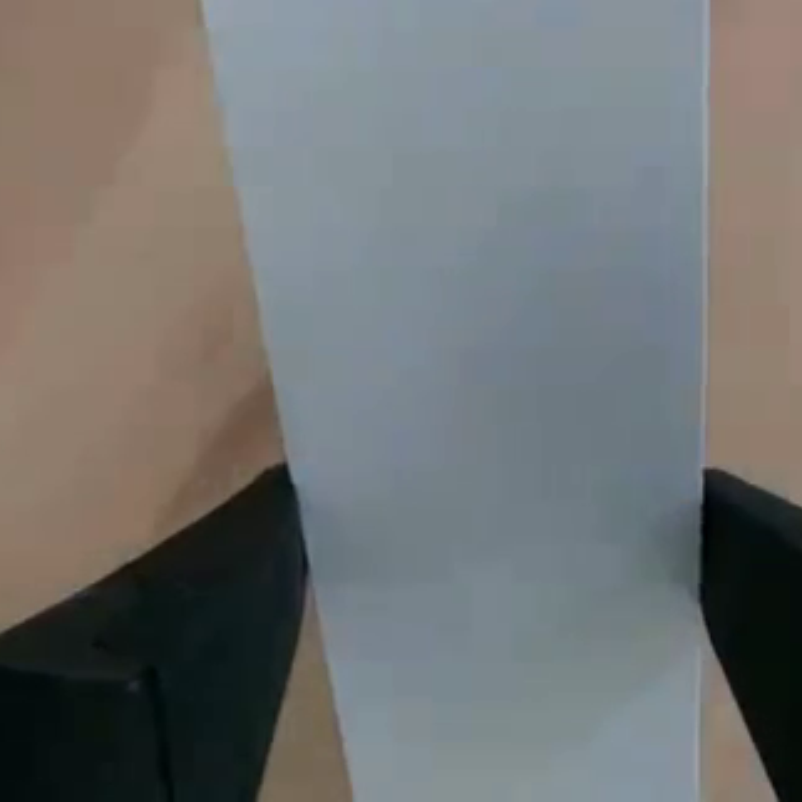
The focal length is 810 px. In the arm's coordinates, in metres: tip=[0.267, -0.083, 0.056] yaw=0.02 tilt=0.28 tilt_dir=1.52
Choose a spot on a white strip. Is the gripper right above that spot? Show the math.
White strip: at (460, 45)
Going straight down, the gripper lands at: (473, 501)
Offset right in the picture ~ -0.005 m
Offset up in the picture ~ 0.050 m
Picture right, in the arm's axes = (cos(yaw), sin(yaw)) = (cos(0.02), sin(0.02)) = (1.000, 0.020)
Picture up, in the arm's axes = (-sin(yaw), cos(yaw)) = (-0.020, 1.000)
Move = offset right * picture right + offset up * picture up = -0.005 * (1.000, 0.020) + 0.050 * (-0.020, 1.000) = (-0.006, 0.050) m
New position = tip + move = (0.267, -0.083) + (-0.006, 0.050) = (0.261, -0.033) m
Length of the move = sqrt((-0.006)**2 + 0.050**2) = 0.050 m
Lined up (within 0.02 m)? 0.050 >= 0.02, so no
